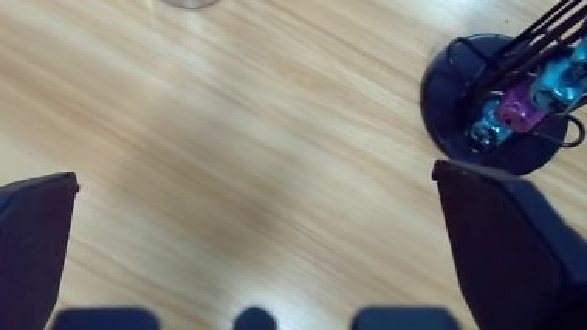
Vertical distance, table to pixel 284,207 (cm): 0.0
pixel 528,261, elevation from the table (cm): 23.4
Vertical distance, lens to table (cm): 31.4
